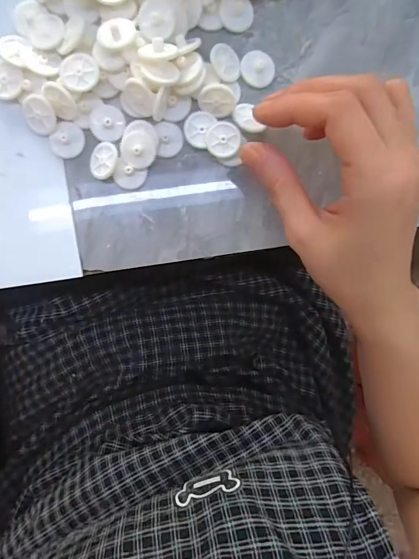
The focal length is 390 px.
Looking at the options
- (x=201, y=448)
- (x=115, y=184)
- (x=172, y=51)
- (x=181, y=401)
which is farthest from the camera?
(x=181, y=401)

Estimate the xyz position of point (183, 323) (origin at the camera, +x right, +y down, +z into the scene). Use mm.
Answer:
(-25, 41, 361)

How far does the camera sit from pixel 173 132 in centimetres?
24.0

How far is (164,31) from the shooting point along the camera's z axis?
22.5 centimetres

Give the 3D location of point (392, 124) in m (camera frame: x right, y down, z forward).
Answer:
(0.086, -0.073, 0.182)

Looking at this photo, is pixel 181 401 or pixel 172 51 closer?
pixel 172 51

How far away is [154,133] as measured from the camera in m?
0.236

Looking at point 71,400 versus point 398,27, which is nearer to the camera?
point 398,27

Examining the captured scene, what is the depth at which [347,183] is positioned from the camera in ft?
0.606

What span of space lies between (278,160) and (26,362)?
0.295m

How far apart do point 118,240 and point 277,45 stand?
160 millimetres

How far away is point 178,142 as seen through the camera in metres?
0.242

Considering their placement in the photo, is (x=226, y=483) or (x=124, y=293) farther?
(x=124, y=293)

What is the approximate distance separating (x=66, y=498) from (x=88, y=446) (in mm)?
46

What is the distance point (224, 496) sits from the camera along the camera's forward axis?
221 mm

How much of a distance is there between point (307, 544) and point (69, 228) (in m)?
0.225

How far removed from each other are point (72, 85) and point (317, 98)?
0.141m

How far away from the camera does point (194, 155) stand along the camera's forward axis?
9.73 inches

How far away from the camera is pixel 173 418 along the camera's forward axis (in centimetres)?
32.7

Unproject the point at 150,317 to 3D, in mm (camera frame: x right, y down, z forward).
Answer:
(-55, 35, 358)

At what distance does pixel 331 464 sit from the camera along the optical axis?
0.794 feet

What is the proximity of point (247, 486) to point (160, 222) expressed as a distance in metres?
0.169

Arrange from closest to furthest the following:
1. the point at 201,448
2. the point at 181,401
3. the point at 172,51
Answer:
the point at 172,51 < the point at 201,448 < the point at 181,401
